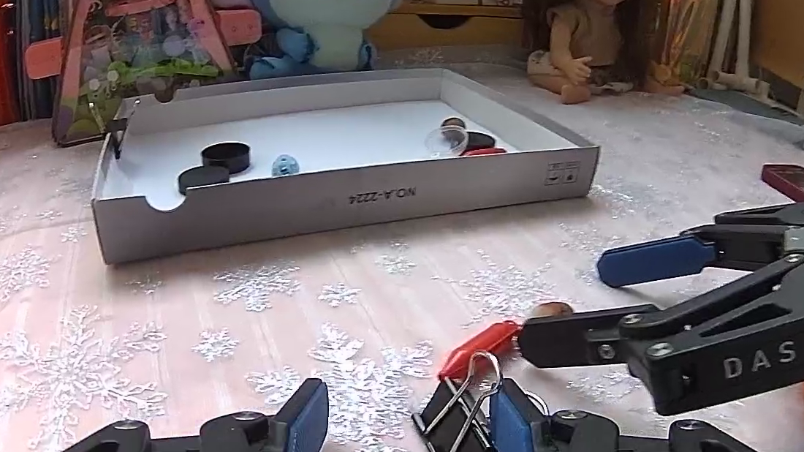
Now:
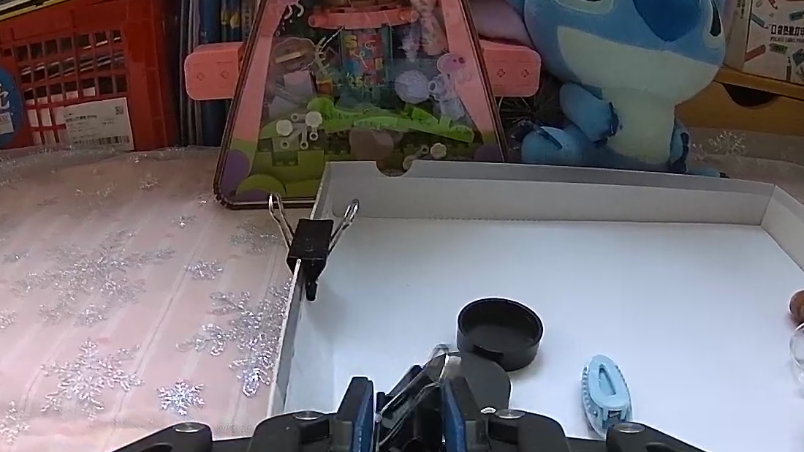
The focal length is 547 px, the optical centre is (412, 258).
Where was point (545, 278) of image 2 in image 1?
[262, 138]
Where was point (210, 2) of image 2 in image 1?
[36, 13]
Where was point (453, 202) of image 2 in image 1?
[205, 112]
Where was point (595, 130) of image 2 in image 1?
[299, 54]
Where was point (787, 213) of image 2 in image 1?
[456, 85]
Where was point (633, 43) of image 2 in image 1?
out of view
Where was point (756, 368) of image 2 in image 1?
[402, 158]
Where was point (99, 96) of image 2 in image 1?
out of view
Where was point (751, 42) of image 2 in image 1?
out of view
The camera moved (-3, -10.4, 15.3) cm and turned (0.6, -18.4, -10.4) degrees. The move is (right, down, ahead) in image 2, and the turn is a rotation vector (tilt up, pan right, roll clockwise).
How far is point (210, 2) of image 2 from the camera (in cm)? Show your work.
In image 1: (36, 13)
Lens distortion: too large to triangulate
Depth by eye ~ 35.6 cm
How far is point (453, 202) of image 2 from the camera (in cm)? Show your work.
In image 1: (205, 112)
Lens distortion: too large to triangulate
Depth by eye ~ 30.5 cm
